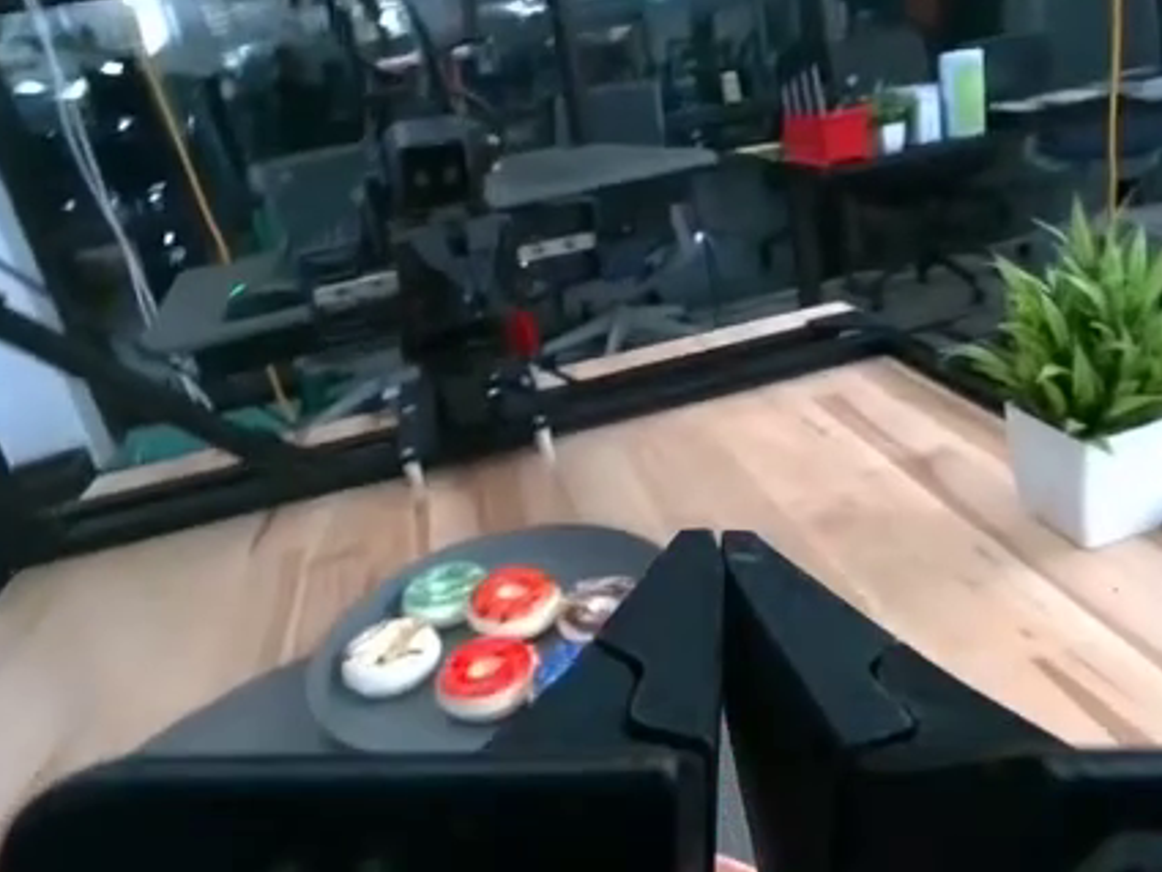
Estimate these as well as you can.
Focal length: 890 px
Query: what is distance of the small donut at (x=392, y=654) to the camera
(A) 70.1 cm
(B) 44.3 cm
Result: (B) 44.3 cm
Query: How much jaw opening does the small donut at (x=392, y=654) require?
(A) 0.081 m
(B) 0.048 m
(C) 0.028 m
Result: (B) 0.048 m
